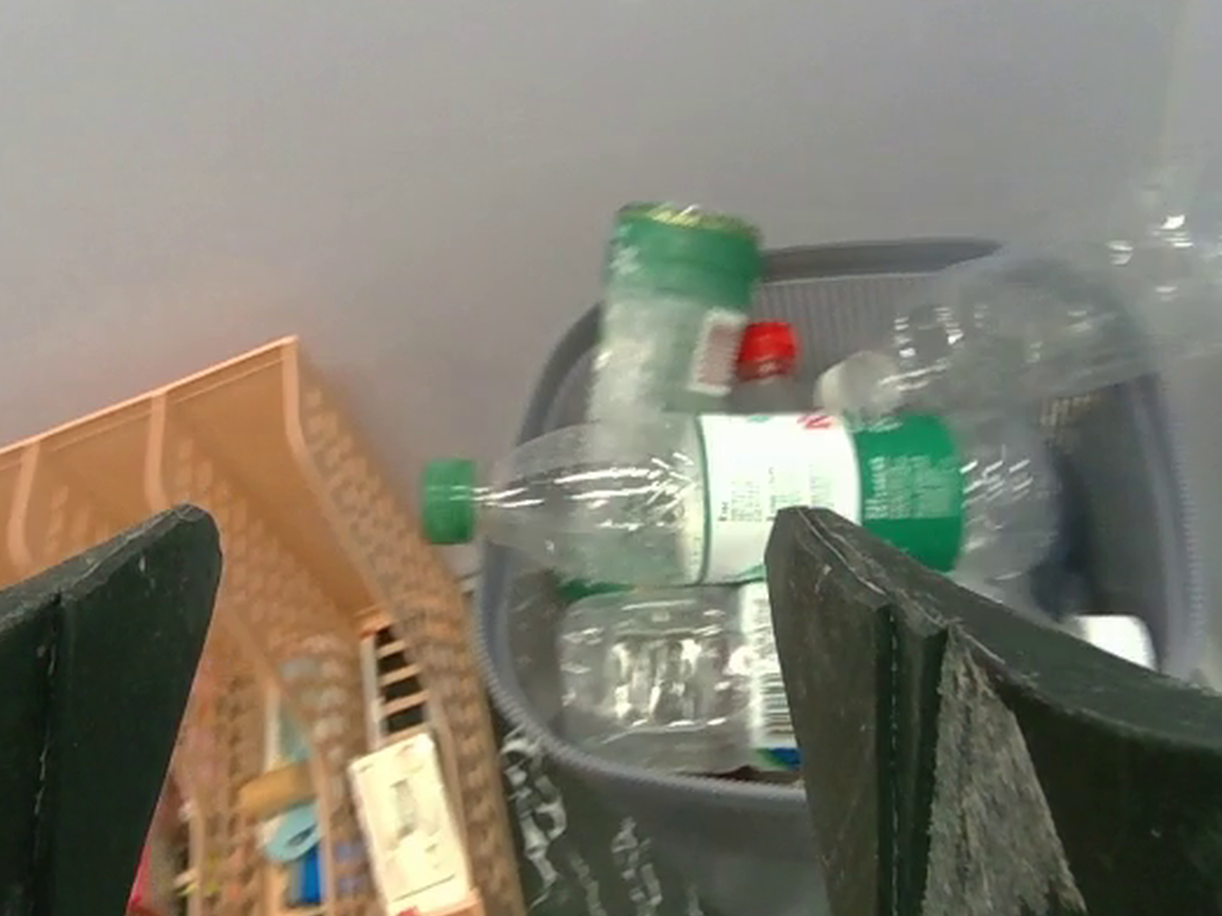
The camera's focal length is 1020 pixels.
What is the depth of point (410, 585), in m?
0.638
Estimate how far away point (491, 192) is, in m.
0.565
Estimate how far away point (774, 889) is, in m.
0.404
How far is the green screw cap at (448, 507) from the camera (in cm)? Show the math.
True size ≈ 3.5 cm
Edge pixels: (448, 459), (448, 543)
Apparent size = 543 − 459 = 84 px
Distance = focal length × true size / apparent size = 1020 × 3.5 / 84 = 42.5 cm
